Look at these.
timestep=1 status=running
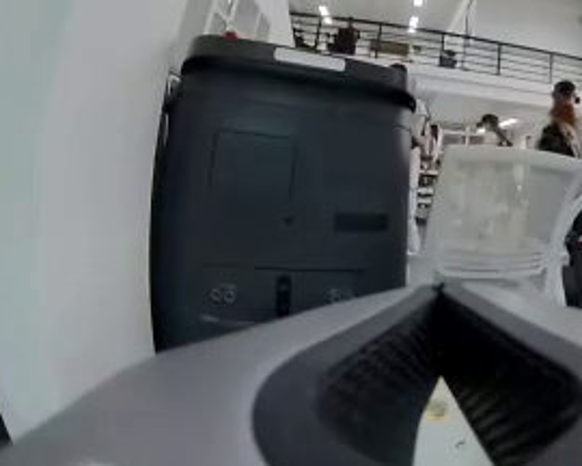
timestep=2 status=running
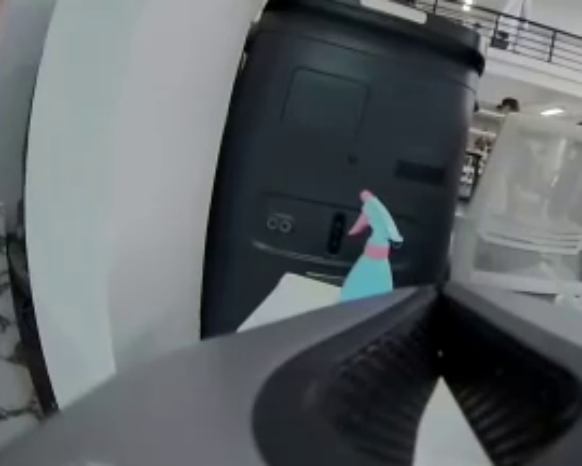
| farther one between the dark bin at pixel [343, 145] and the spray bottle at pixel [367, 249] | The dark bin. |
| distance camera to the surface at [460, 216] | 31.7 inches. |
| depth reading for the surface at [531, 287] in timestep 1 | 31.9 inches. |
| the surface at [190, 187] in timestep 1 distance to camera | 25.8 inches. |
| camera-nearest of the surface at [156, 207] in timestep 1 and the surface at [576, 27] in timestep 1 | The surface at [156, 207] in timestep 1. |
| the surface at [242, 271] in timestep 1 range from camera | 26.8 inches. |
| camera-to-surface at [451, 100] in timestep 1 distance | 202.3 inches. |
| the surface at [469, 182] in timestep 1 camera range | 28.0 inches. |
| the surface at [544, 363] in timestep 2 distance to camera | 2.3 inches. |
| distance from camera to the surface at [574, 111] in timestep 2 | 161.9 inches. |
